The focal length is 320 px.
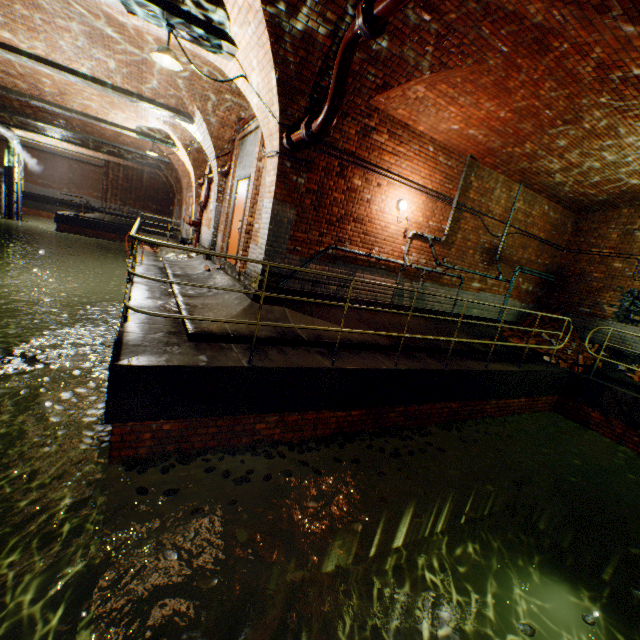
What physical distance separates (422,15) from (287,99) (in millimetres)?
2060

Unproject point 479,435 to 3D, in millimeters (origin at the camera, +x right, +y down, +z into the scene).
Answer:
(3629, 2628, 7281)

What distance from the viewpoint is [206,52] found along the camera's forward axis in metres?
5.78

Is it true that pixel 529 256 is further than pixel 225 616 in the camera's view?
Yes

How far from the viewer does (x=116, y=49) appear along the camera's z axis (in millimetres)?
6910

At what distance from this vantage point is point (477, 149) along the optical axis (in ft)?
23.9

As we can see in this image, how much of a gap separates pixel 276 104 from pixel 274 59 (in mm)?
587

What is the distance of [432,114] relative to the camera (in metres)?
6.25

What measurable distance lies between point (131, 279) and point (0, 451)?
7858mm

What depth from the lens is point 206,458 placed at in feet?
13.1

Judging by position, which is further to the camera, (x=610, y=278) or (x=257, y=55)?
(x=610, y=278)

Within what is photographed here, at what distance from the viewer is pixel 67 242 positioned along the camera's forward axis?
888 inches

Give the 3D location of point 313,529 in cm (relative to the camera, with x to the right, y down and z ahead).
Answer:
(-11, 366, 560)

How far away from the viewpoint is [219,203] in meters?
10.1

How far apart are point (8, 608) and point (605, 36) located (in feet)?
37.4

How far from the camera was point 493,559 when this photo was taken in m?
7.84

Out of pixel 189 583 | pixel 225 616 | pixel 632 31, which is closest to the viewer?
pixel 632 31

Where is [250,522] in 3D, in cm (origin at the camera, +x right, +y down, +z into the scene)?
(-106, 309, 488)

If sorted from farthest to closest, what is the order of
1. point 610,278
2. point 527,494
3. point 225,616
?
point 610,278 > point 527,494 > point 225,616

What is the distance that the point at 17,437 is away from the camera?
8.70 m

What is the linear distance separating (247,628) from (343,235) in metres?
7.12

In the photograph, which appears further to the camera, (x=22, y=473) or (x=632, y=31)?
(x=22, y=473)

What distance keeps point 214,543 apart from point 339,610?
3.01 metres
